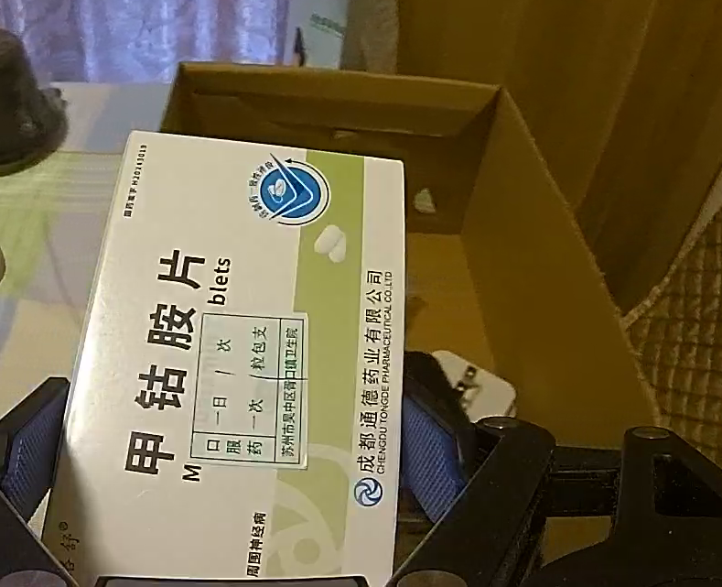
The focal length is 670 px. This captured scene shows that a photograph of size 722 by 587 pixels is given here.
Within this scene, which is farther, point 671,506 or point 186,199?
point 186,199

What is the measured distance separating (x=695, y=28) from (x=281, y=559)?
74.0 centimetres

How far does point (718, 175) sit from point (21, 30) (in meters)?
1.386

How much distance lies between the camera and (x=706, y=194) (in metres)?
0.829

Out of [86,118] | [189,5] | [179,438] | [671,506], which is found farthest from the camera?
[189,5]

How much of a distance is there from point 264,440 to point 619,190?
0.777 meters

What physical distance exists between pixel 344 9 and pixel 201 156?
277 millimetres

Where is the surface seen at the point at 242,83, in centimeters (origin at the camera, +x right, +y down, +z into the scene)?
(-7.0, -12.7, 39.8)

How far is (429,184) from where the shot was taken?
18.43 inches

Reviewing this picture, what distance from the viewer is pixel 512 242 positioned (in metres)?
0.409

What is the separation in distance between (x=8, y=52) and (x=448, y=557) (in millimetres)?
516

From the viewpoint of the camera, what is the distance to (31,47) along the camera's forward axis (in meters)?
1.332

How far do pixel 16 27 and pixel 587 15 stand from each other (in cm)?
123.8

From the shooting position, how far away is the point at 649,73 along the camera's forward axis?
2.253ft

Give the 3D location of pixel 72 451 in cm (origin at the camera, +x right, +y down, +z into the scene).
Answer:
(-5.2, 3.0, 11.6)

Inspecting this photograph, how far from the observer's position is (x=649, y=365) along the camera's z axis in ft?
2.653

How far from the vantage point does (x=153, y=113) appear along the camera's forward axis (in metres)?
0.565

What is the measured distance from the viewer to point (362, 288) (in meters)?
0.140

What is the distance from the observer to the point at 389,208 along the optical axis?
0.490ft

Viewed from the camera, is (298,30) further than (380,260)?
Yes

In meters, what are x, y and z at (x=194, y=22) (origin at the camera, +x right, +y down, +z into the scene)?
(-0.350, -0.588, 1.375)

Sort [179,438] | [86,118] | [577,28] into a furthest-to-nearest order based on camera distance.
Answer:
[577,28], [86,118], [179,438]

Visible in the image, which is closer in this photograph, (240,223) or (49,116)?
(240,223)
